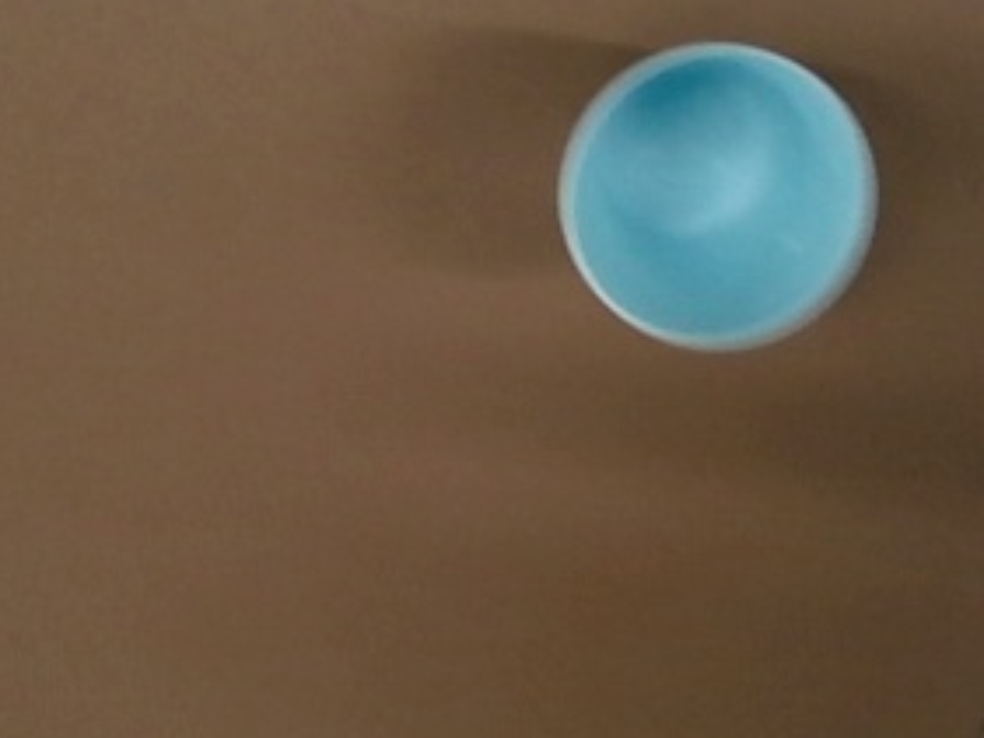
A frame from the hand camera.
so where's the blue cup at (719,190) relative to the camera? x, y, z please, in cm, axes x right, y down, z forward. -> (6.8, -5.3, 40.9)
